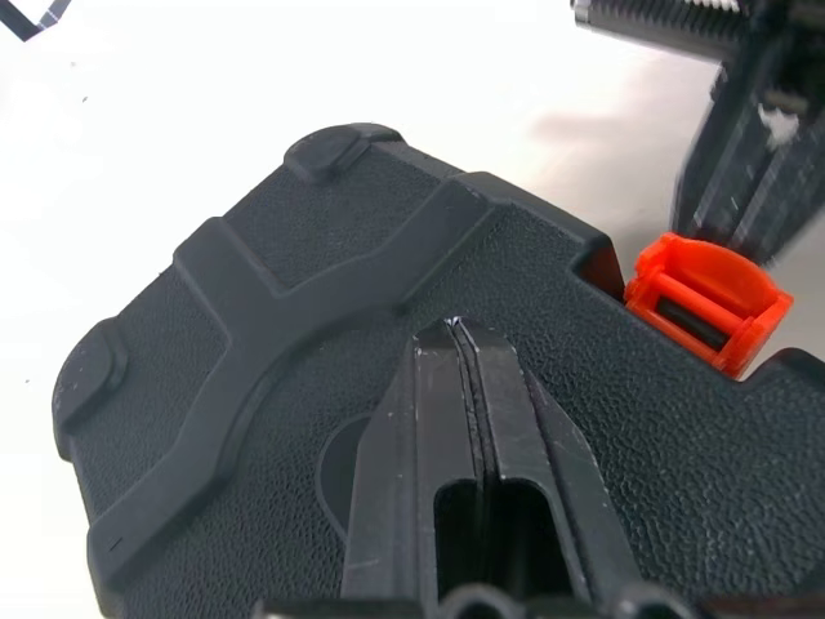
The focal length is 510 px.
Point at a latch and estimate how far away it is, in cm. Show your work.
Pixel: (710, 302)
Edges: (640, 253), (767, 338)
Apparent size = √((767 − 640)² + (338 − 253)²) = 153 px
Real size ≈ 3.0 cm
Distance = focal length × real size / apparent size = 510 × 3.0 / 153 = 10.0 cm
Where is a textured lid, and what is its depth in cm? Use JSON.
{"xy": [258, 321], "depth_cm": 12.6}
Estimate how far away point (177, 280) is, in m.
0.151
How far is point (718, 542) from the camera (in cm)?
7.7
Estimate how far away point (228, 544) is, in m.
0.102
